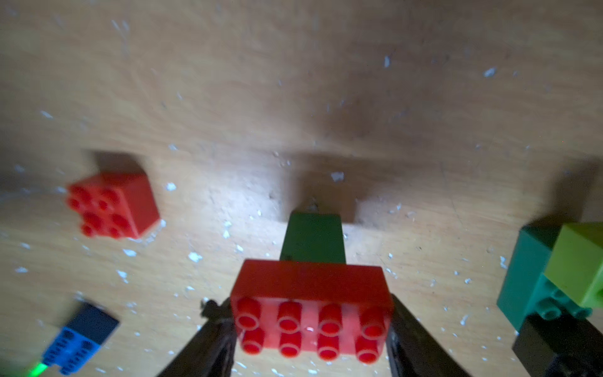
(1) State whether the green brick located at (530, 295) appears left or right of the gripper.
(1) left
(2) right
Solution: 2
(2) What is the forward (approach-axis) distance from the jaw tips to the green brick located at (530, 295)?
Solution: 22 mm
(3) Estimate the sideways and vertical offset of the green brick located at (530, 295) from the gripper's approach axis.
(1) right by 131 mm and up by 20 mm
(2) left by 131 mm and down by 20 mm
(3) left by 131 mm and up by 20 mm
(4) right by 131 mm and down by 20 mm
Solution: 4
